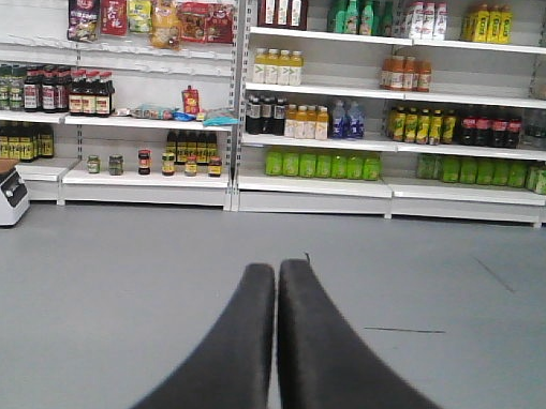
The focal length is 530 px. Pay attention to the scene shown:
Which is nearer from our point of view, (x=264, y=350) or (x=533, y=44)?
(x=264, y=350)

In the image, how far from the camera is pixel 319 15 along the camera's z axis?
296.1cm

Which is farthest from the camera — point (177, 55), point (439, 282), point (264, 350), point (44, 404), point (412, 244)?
point (177, 55)

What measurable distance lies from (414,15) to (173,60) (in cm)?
135.9

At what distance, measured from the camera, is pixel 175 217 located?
2771mm

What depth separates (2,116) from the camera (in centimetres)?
275.0

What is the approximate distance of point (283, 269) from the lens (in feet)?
0.387

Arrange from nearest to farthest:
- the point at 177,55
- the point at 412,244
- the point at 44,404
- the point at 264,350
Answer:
the point at 264,350 → the point at 44,404 → the point at 412,244 → the point at 177,55

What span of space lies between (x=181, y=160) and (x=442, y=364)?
185.2cm

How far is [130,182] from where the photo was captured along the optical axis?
2822 mm

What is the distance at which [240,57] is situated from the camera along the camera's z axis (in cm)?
300.7

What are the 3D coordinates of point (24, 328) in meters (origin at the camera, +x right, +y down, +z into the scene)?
(-0.793, 0.393, 1.757)

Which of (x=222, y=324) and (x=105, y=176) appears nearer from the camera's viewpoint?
(x=222, y=324)

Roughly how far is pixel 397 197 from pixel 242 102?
102.7 cm

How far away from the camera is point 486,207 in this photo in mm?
3030

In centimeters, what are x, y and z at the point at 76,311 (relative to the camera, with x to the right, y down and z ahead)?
(-67.0, 36.3, 187.2)

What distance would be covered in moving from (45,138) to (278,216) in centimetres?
140.5

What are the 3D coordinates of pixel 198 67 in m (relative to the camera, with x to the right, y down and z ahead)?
(-0.427, -0.790, 3.027)

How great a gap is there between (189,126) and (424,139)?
132.4 cm

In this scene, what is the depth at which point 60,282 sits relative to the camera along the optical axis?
2058 mm

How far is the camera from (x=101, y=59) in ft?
9.745

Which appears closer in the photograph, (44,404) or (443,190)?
(44,404)

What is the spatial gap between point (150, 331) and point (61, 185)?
133.2 centimetres
